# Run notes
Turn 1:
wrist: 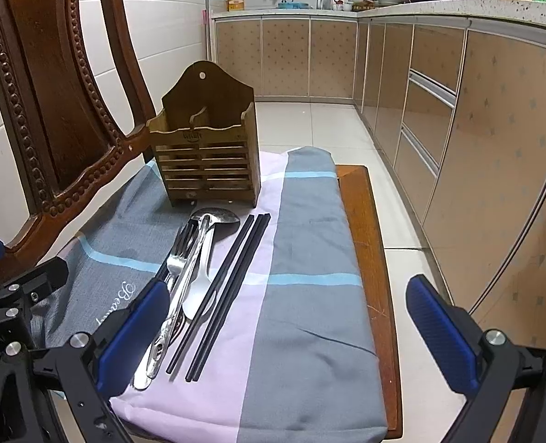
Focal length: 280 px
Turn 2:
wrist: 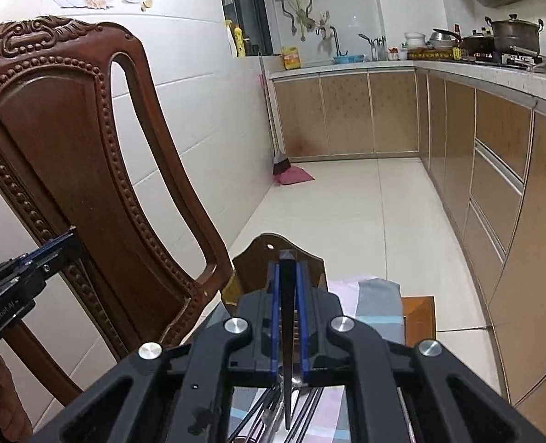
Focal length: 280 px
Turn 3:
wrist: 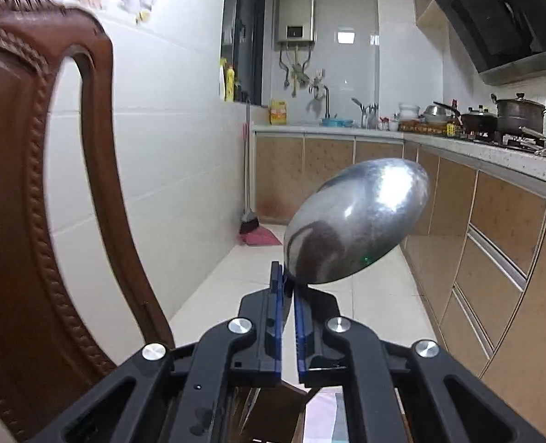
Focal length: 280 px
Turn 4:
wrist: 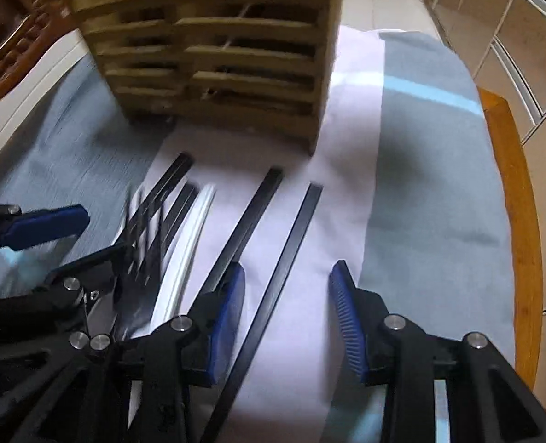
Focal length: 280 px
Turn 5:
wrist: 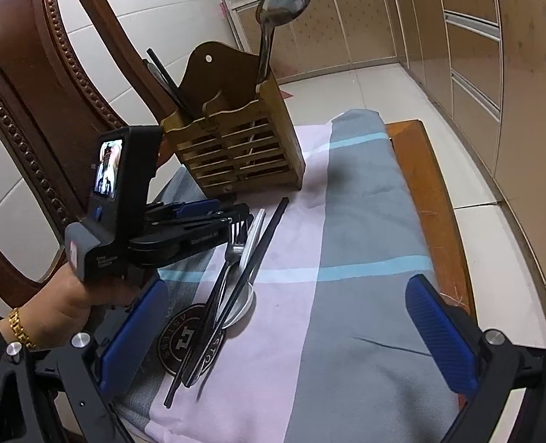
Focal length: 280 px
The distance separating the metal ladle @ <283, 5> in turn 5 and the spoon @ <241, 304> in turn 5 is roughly 30 centimeters.
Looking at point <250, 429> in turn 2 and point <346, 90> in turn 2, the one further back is point <346, 90> in turn 2.
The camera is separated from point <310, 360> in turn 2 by 7 centimeters.
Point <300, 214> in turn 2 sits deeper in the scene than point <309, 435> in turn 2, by 138 centimeters.
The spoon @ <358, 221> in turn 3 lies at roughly 9 centimeters from the camera.
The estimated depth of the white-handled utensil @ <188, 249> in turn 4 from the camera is 13 centimeters.
